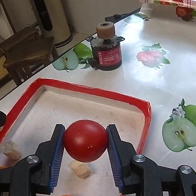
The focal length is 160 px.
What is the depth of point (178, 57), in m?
0.299
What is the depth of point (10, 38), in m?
1.422
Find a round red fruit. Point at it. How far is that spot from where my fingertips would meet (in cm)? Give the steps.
Where the fingertips would meet: pixel (85, 132), depth: about 12.9 cm
Round red fruit: pixel (85, 141), depth: about 10.2 cm
Forward = object depth - fingertip depth = 10.2 - 12.9 = -2.7 cm
Right of the fingertips: about 0.0 cm
Down from the fingertips: about -0.1 cm
Straight-line distance = sqrt(forward^2 + right^2 + down^2) = sqrt((-2.7)^2 + 0.0^2 + (-0.1)^2) = 2.7 cm
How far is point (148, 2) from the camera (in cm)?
38.1
